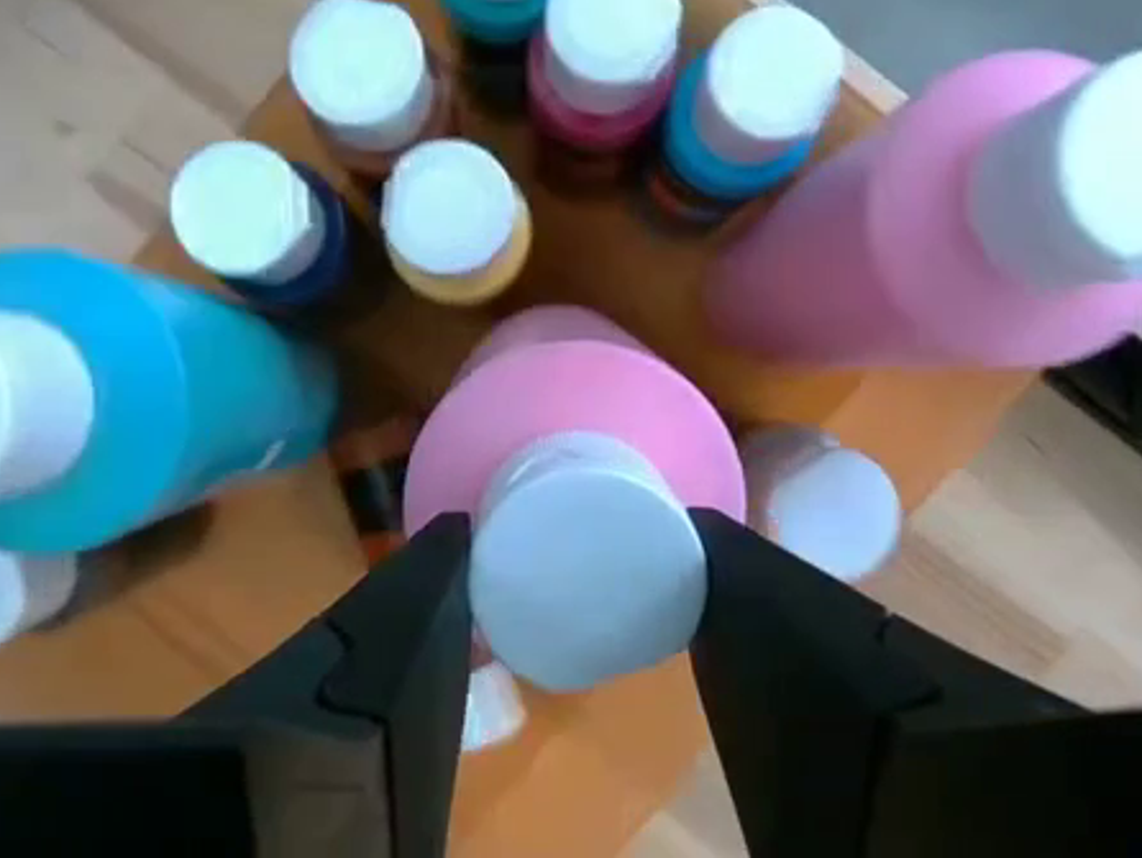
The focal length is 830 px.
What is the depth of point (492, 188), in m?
0.164
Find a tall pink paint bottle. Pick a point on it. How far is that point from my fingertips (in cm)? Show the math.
Where the fingertips would meet: at (591, 538), depth ≈ 10.9 cm
Tall pink paint bottle: at (984, 242), depth ≈ 12.1 cm
Ahead = object depth − fingertip depth = 12.1 − 10.9 = 1.2 cm
Right of the fingertips ≈ 5.9 cm
Down from the fingertips ≈ -4.1 cm
Straight-line distance = √(ahead² + right² + down²) = √(1.2² + 5.9² + (-4.1)²) = 7.3 cm
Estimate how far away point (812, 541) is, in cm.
16.5
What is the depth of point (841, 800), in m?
0.065
